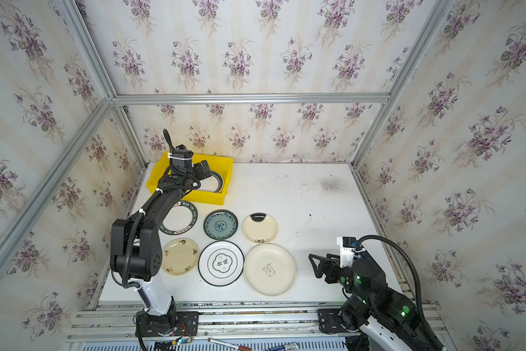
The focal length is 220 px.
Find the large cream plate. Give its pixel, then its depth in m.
(270, 269), 0.859 m
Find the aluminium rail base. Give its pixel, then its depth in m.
(255, 327), 0.739 m
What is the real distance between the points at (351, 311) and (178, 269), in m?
0.602
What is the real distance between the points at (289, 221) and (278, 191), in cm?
17.7
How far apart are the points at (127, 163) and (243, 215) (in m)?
0.643
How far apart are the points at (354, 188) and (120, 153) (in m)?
1.172
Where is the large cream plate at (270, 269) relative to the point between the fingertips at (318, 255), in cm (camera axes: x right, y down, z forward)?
-15.2, 8.8, 10.2
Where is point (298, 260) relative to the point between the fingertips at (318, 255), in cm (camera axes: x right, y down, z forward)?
-3.9, 6.2, 12.6
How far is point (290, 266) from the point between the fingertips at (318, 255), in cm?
14.9
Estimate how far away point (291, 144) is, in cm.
121.7
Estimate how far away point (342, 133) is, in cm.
116.1
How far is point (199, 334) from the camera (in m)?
0.735
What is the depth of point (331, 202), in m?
1.096
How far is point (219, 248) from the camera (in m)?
0.908
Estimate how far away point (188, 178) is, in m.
0.708
